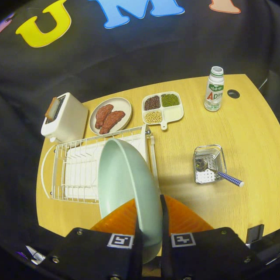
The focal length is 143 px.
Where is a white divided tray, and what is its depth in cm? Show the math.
Pixel: (163, 108)
Edge pixels: (142, 114), (183, 108)
Span in pixels = √((183 − 142)² + (114 − 108)²) = 41 px
True span ≈ 15.9 cm
Depth = focal length × true span / span in pixels = 143 × 15.9 / 41 = 55.5 cm
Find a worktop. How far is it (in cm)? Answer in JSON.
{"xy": [255, 152], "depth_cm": 38.6}
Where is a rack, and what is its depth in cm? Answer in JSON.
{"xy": [80, 170], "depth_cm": 49.7}
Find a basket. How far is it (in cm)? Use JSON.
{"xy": [209, 164], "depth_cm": 39.8}
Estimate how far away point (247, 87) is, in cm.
51.4
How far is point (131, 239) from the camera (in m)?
0.064
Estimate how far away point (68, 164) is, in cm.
52.2
